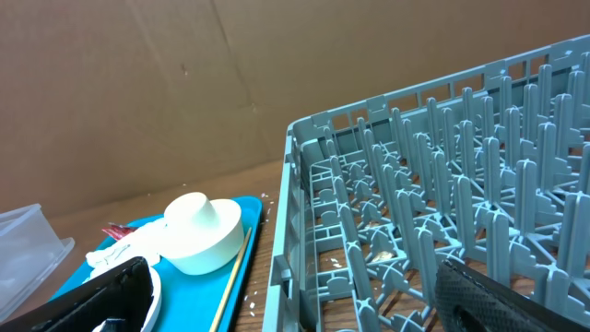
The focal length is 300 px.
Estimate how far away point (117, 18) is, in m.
0.543
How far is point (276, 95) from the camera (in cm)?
59.1
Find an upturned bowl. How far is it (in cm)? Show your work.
Location: (204, 234)
Edge pixels: (164, 215), (238, 251)
Size in the image = sqrt((238 - 164)^2 + (251 - 215)^2) = 82 px
Physical size ≈ 10.5 cm
Depth = focal length * physical size / size in the image = 300 * 10.5 / 82 = 38.4 cm
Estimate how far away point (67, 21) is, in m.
0.551
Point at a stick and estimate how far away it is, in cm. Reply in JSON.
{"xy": [234, 267], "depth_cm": 37.0}
